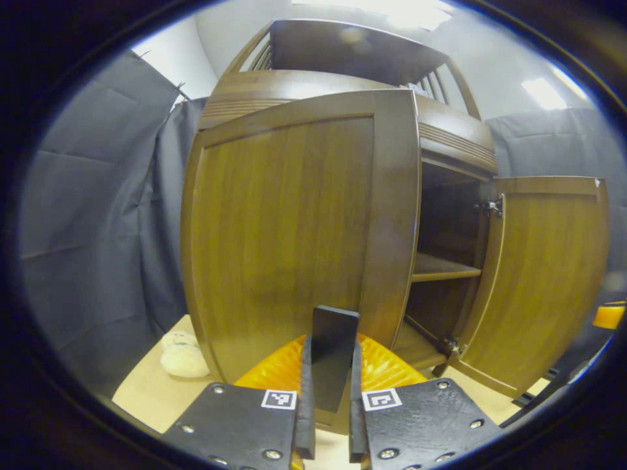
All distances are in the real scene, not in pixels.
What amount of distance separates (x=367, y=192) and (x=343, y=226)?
26 mm

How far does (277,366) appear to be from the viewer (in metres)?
0.088

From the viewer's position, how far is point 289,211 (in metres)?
0.132

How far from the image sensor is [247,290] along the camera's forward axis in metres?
0.147

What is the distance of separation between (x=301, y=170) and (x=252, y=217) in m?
0.050

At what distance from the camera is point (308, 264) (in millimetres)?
130

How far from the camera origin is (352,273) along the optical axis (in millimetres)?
121

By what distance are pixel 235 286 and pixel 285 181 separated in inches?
3.81

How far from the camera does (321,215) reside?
4.93 inches

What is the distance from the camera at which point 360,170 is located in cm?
11.3

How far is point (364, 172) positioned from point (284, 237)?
0.068m

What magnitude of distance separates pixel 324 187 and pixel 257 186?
4.8cm

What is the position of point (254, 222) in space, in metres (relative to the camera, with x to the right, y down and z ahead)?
(-0.041, -0.009, 0.141)

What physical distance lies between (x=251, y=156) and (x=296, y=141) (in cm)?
3.6

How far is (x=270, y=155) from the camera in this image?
0.132m

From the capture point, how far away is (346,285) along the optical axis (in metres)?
0.122

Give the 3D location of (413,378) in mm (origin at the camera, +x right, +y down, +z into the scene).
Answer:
(47, 78, 69)

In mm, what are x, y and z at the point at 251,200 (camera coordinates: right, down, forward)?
(-44, -28, 140)
